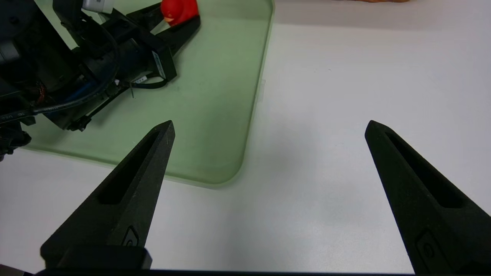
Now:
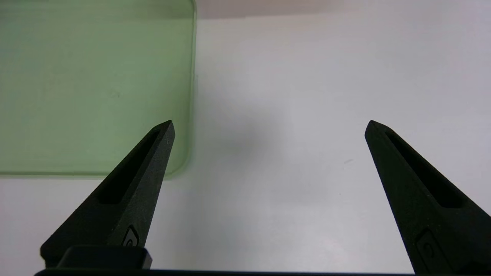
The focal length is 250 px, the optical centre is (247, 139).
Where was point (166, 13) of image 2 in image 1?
[242, 14]
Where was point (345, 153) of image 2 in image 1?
hidden
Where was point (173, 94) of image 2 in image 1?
[235, 98]
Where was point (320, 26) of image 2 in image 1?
[414, 46]
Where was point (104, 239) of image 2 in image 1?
on the gripper
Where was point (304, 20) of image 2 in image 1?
[395, 38]
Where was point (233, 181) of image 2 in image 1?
[287, 206]
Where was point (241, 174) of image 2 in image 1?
[297, 199]
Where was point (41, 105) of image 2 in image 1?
hidden
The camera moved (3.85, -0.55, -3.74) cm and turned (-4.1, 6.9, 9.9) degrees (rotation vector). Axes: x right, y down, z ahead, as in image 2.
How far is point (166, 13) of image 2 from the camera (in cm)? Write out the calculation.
Same point in image 1: (242, 14)
Lens distortion: small
With the camera's turn undone = (242, 14) rotated by (4.1, -6.9, -9.9) degrees = (187, -6)
Shift in x = 187 - 166 = 21 px
Pixels from centre = 187 - 247 = -60 px
Depth = (focal length · move right - pixels from centre · move ahead) / shift = (250 · 3.85 - (-60) · (-3.74)) / 21 = (962.5 - 224.4) / 21 = 738.1 / 21 = 35.1 cm
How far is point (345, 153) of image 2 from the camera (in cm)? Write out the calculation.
Same point in image 1: hidden, so can't triangulate
Depth by eye ≈ 31.2 cm
